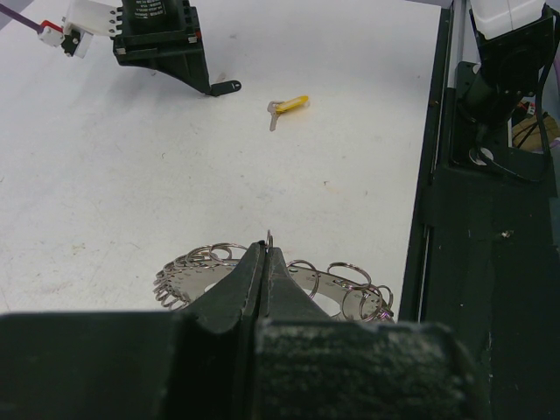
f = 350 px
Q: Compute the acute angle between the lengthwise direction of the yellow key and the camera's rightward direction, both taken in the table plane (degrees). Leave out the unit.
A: 23
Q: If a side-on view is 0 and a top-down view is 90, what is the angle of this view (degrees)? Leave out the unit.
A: 61
